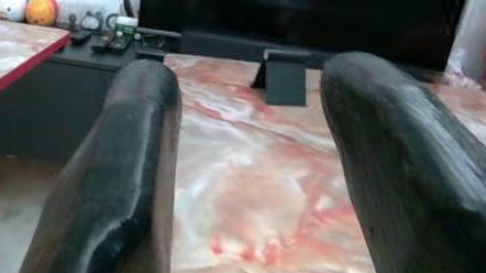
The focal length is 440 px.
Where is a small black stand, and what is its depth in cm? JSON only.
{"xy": [280, 74], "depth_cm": 66.1}
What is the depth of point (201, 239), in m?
0.35
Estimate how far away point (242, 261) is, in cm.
32.7
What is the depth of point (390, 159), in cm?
6.9
